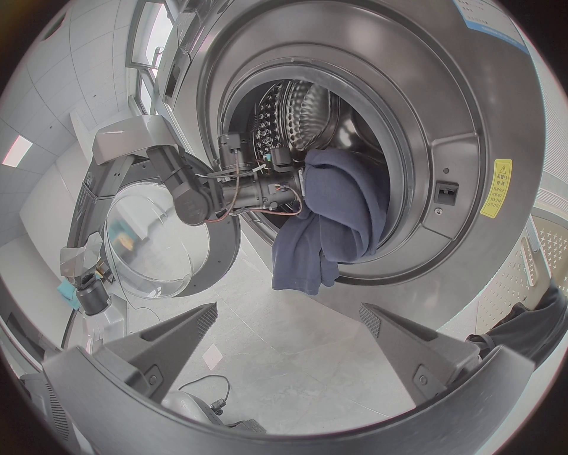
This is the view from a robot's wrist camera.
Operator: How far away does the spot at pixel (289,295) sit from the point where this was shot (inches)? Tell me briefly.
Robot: Somewhere near 23.3 inches.
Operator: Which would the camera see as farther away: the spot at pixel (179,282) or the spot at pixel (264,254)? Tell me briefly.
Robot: The spot at pixel (264,254) is the farther one.
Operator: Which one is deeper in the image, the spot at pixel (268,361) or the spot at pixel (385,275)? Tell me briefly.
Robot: That's the spot at pixel (268,361).
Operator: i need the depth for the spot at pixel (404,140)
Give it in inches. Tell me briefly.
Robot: About 3.8 inches.
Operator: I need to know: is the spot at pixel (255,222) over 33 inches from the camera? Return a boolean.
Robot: false
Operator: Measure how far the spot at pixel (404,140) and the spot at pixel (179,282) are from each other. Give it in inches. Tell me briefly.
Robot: Looks like 21.1 inches.
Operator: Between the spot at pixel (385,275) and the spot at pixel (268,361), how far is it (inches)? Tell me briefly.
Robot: Roughly 18.6 inches in a straight line.
